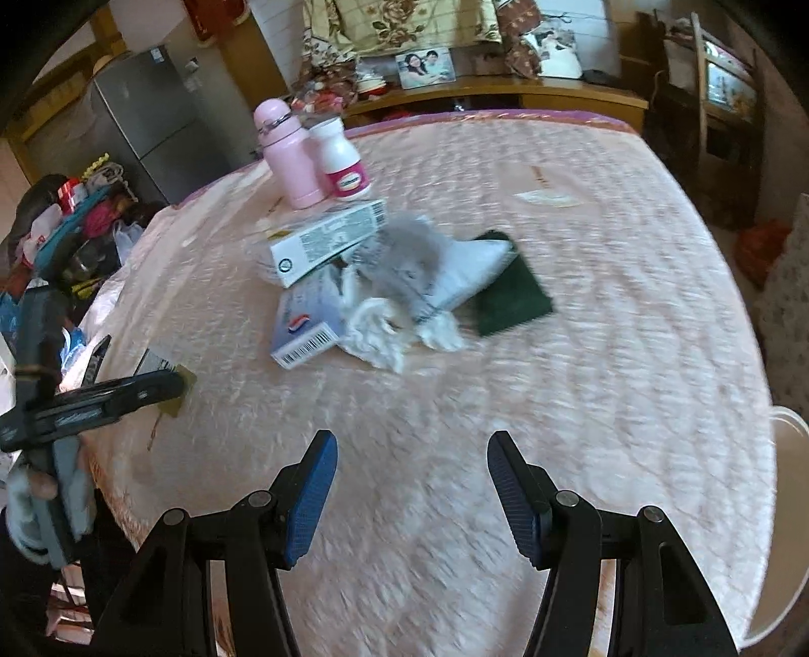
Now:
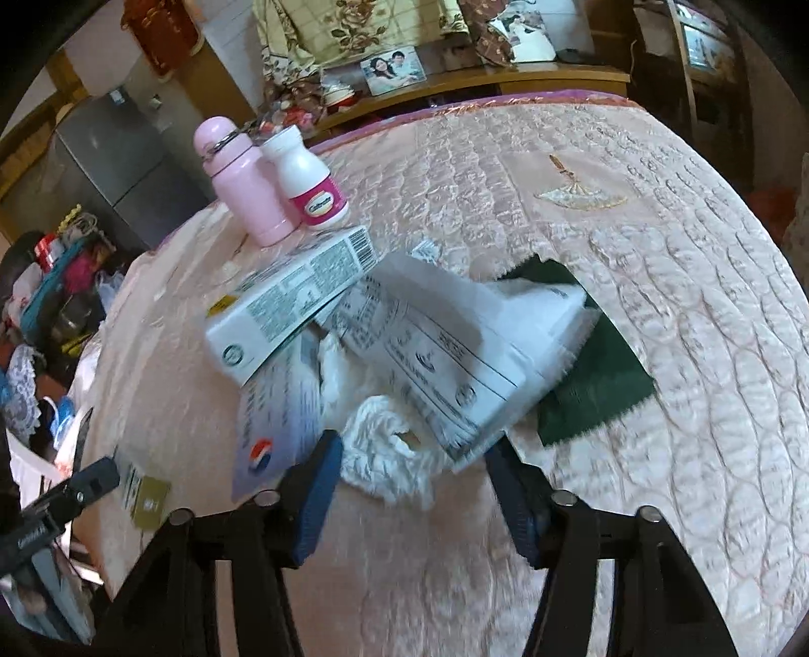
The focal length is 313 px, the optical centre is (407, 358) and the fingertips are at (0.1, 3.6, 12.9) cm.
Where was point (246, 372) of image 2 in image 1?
[291, 279]
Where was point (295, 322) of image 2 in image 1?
[328, 253]
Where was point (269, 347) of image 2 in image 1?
[308, 266]
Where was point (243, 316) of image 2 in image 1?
[296, 242]
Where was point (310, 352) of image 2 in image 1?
[334, 276]
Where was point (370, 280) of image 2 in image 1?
[382, 232]
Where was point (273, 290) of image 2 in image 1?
[318, 230]
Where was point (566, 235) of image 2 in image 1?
[524, 223]
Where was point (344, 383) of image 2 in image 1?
[355, 295]
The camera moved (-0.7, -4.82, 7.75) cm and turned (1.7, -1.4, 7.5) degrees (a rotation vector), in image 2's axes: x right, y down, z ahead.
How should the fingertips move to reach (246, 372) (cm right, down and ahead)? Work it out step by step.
Same point in image 1: (291, 279)
Lens distortion: too large to triangulate
Estimated depth ≈ 14.4 cm
Right of the camera ≈ -8.1 cm
Down from the camera ≈ 0.7 cm
From the fingertips = (right, down, depth) - fingertips = (-8.1, 0.7, 14.4) - (0.1, 3.6, 12.9) = (-8.2, -2.9, 1.5) cm
Between the fingers? no
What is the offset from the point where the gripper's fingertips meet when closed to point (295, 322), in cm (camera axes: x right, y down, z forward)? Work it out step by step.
Same point in image 1: (328, 253)
Lens distortion: too large to triangulate
Estimated depth ≈ 15.8 cm
Right of the camera ≈ -6.0 cm
Down from the camera ≈ -1.9 cm
From the fingertips = (right, down, depth) - fingertips = (-6.0, -1.9, 15.8) - (0.1, 3.6, 12.9) = (-6.1, -5.5, 2.9) cm
Between the fingers? no
